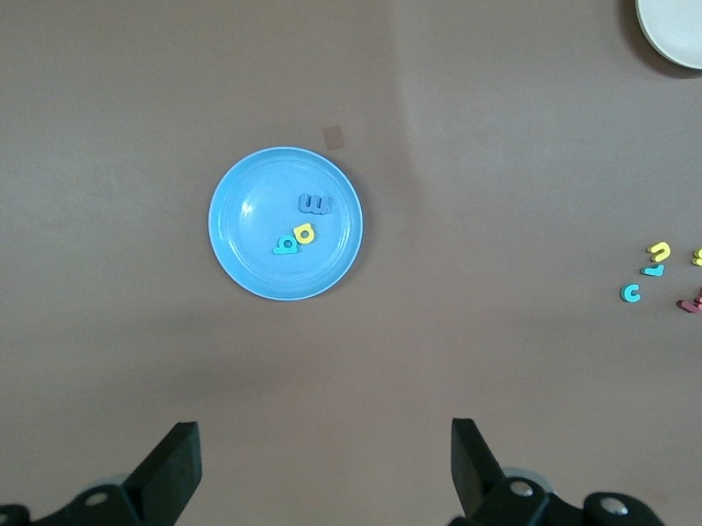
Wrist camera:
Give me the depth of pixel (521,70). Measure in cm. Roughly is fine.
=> Approximately 55 cm
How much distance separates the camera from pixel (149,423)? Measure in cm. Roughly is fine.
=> Approximately 60 cm
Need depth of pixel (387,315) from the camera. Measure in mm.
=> Approximately 588 mm
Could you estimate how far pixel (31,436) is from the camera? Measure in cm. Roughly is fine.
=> Approximately 60 cm
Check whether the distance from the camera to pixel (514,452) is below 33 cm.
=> No
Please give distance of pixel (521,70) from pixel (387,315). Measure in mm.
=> Approximately 368 mm
